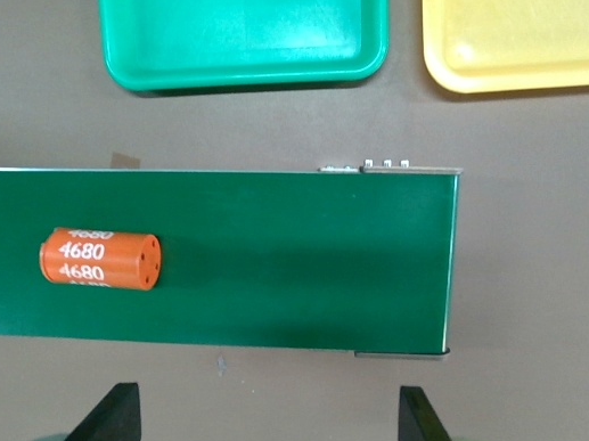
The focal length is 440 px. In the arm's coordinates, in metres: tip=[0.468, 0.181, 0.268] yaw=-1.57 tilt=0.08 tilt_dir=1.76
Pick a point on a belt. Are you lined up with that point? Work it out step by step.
Belt: pixel (278, 256)
Where the gripper would land: (307, 276)
Error right in the image ≈ -0.023 m
Error up in the image ≈ 0.016 m
Image right, in the arm's axes = (cos(yaw), sin(yaw)) = (cos(-1.57), sin(-1.57)) = (0.001, -1.000)
Image up, in the arm's axes = (-sin(yaw), cos(yaw)) = (1.000, 0.001)
Move = error right × image right + error up × image up = -0.023 × (0.001, -1.000) + 0.016 × (1.000, 0.001) = (0.016, 0.023) m
Target = tip + move = (0.468, 0.181) + (0.016, 0.023) = (0.484, 0.204) m
Distance to move = √(0.016² + 0.023²) = 0.028 m
Lined up (within 0.02 m)? 0.028 ≥ 0.02, so no
